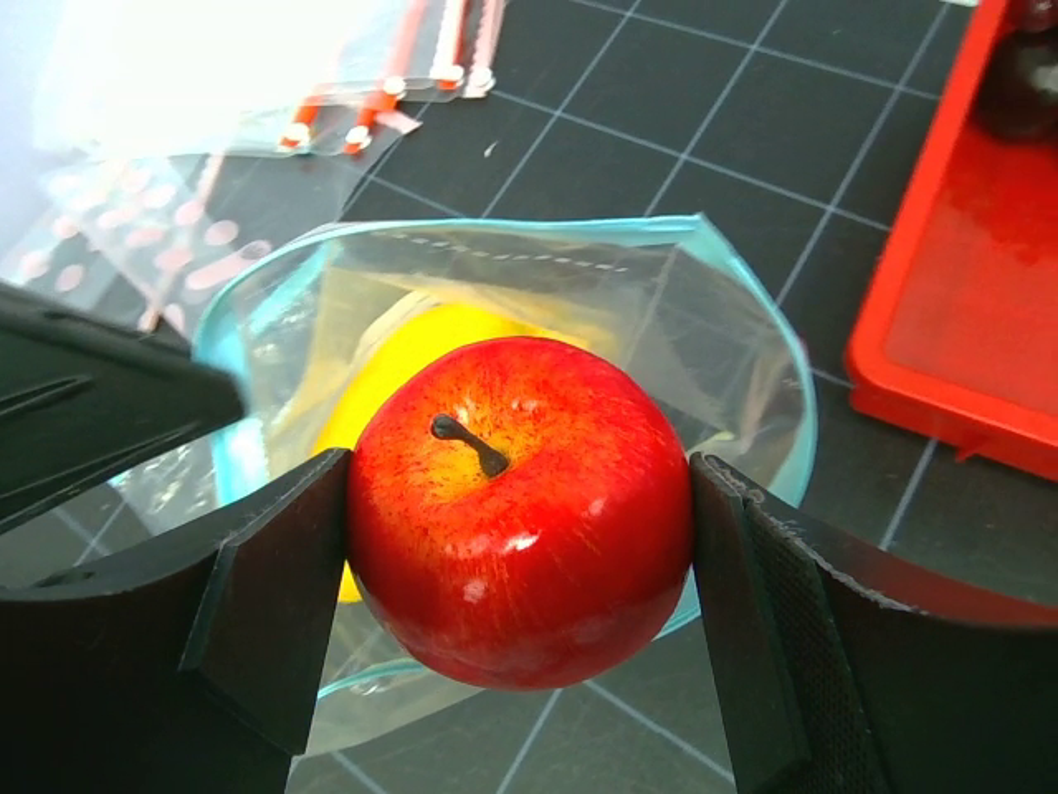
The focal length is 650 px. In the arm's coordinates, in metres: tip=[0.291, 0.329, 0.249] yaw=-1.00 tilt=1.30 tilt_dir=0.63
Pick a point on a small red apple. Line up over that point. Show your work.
Small red apple: at (519, 480)
Spot straight below the gripper: (519, 474)
Gap right in the image ≈ 0.007 m
Gap up in the image ≈ -0.010 m
Image right, in the arm's axes = (cos(yaw), sin(yaw)) = (cos(-1.00), sin(-1.00)) = (0.540, -0.841)
Image up, in the arm's axes = (-sin(yaw), cos(yaw)) = (0.841, 0.540)
Move = gap right × image right + gap up × image up = 0.007 × (0.540, -0.841) + (-0.010) × (0.841, 0.540) = (-0.005, -0.011) m
New position = tip + move = (0.291, 0.329) + (-0.005, -0.011) = (0.286, 0.318) m
Distance to move = √((-0.005)² + (-0.011)²) = 0.012 m
Lined up already (within 0.02 m)? 0.012 < 0.02, so yes
